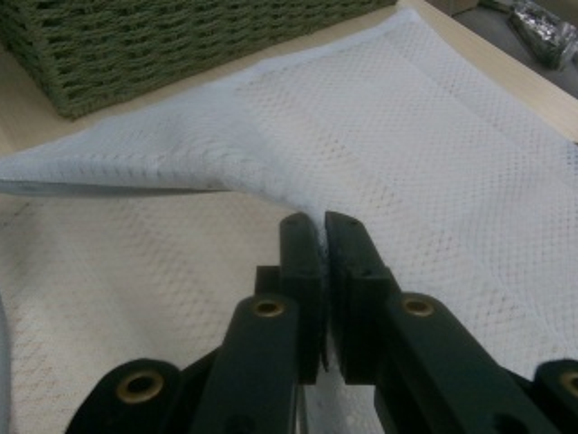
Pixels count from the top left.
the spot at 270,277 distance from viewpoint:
89 mm
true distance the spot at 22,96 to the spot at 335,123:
223 mm
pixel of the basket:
170,46
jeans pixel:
not in the image
